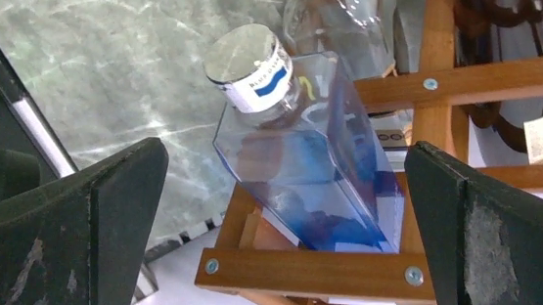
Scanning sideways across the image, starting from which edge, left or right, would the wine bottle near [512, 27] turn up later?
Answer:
left
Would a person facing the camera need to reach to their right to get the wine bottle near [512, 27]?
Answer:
no
